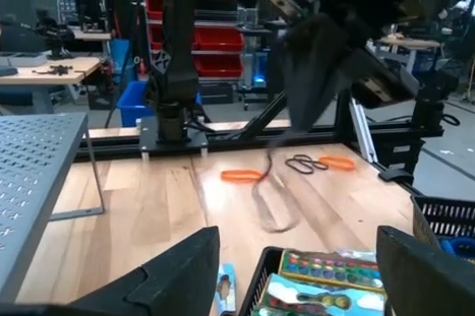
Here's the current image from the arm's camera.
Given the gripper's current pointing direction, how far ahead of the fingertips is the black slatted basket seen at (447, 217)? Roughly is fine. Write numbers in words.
Twenty-nine centimetres
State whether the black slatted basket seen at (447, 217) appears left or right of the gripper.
Right
